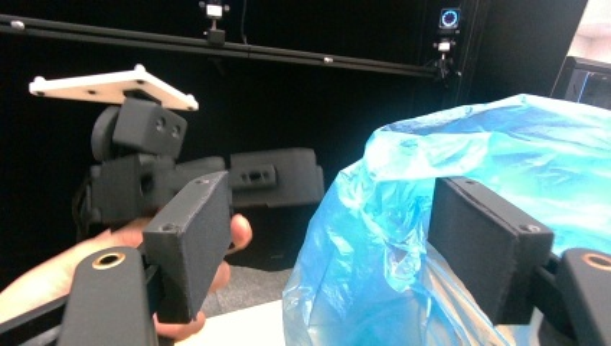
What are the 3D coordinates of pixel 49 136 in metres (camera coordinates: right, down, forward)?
(-0.748, -0.107, 0.912)

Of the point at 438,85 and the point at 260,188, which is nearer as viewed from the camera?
the point at 260,188

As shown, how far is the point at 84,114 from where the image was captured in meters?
0.936

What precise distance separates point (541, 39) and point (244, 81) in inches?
42.69

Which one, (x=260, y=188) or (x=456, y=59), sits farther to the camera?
(x=456, y=59)

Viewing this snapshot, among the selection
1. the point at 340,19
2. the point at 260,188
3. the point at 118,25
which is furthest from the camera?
the point at 340,19

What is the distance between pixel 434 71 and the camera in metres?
1.353

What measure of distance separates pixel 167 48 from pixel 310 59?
1.518 feet

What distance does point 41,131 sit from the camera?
0.900 metres

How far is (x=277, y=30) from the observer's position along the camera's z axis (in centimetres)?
107.5

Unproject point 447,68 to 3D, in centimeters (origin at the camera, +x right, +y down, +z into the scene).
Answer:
(61.4, -44.8, 134.1)

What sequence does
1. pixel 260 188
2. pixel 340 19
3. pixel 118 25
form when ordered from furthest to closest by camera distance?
1. pixel 340 19
2. pixel 118 25
3. pixel 260 188

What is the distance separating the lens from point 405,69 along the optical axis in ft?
4.207

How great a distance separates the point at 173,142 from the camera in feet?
0.701

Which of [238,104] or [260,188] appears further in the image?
[238,104]

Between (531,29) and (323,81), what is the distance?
2.601ft

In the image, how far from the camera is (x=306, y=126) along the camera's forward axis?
1222 mm

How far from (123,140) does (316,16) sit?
108.8 cm

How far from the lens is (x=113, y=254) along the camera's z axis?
66 mm

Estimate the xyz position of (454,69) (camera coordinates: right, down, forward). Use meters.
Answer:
(0.639, -0.438, 1.328)

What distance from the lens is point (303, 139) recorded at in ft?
4.048

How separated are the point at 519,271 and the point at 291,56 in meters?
1.093

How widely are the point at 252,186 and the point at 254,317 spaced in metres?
0.386
